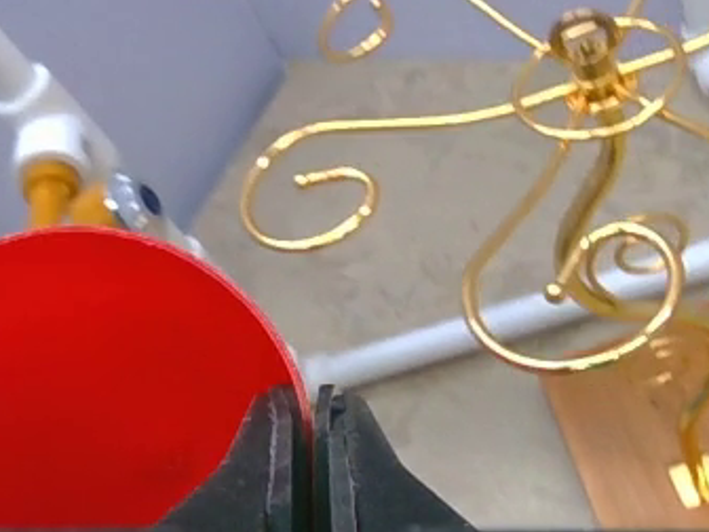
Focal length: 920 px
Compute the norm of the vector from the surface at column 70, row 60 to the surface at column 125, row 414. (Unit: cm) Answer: 66.0
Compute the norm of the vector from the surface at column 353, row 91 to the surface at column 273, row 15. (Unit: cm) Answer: 11.8
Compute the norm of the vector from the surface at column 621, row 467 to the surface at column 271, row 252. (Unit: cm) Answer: 36.5
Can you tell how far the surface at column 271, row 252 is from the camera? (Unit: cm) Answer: 79.4
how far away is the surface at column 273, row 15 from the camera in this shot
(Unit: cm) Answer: 91.3
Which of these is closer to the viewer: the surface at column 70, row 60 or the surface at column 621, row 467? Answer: surface at column 621, row 467
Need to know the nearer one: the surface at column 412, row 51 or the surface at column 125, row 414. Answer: surface at column 125, row 414
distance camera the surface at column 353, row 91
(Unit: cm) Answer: 88.7
